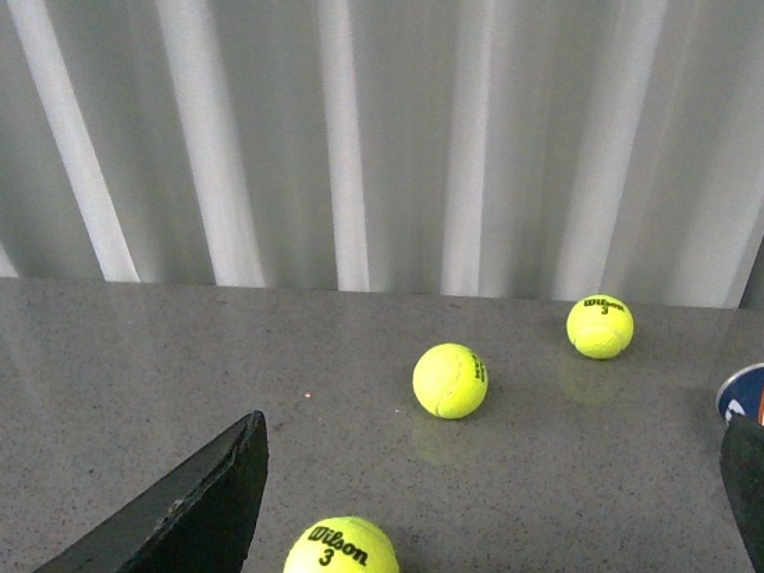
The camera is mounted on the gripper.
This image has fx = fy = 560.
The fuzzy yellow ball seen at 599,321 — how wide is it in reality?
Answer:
roughly 6.8 cm
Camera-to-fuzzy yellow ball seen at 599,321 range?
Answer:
roughly 57.4 cm
